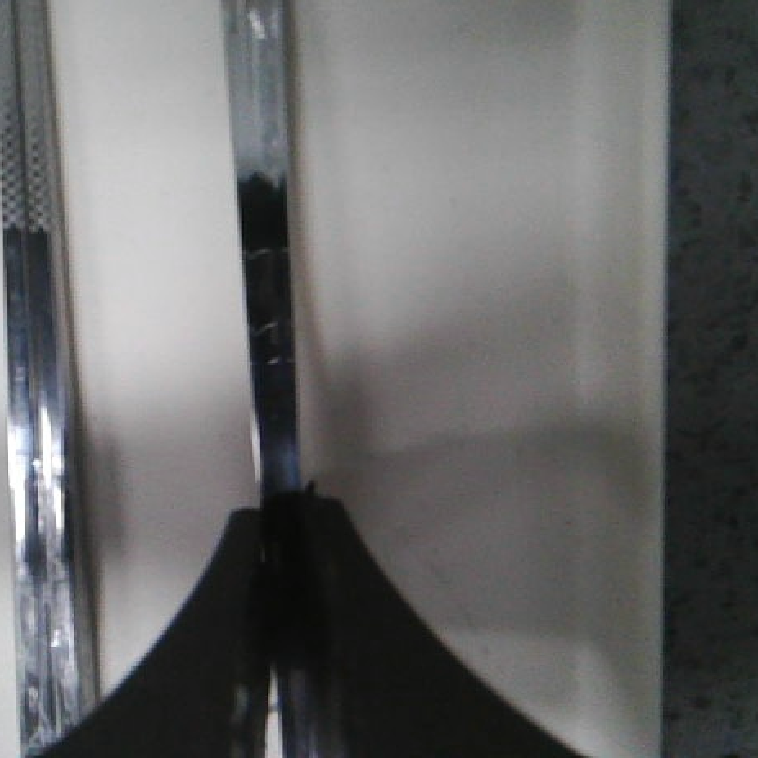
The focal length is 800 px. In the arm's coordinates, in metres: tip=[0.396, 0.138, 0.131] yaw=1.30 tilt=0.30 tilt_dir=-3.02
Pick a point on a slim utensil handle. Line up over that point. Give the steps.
Slim utensil handle: at (54, 636)
Going straight down, the gripper lands at: (302, 537)
Error right in the image: about -0.042 m
Error up in the image: about -0.017 m
Image right, in the arm's axes = (cos(yaw), sin(yaw)) = (cos(1.30), sin(1.30)) = (0.267, 0.964)
Image up, in the arm's axes = (-sin(yaw), cos(yaw)) = (-0.964, 0.267)
Move = error right * image right + error up * image up = -0.042 * (0.267, 0.964) + (-0.017) * (-0.964, 0.267) = (0.005, -0.045) m
Goal = tip + move = (0.396, 0.138) + (0.005, -0.045) = (0.401, 0.093) m
Length of the move = sqrt(0.005^2 + (-0.045)^2) = 0.045 m
Lined up before moving (within 0.02 m)? 0.045 >= 0.02, so no
